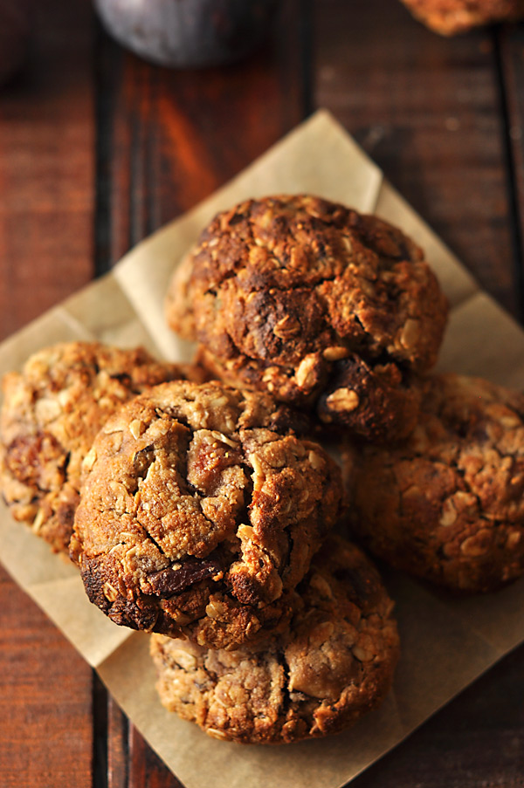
I need the width of the chunky cookie at 313,311. Report lengths in cm.
6

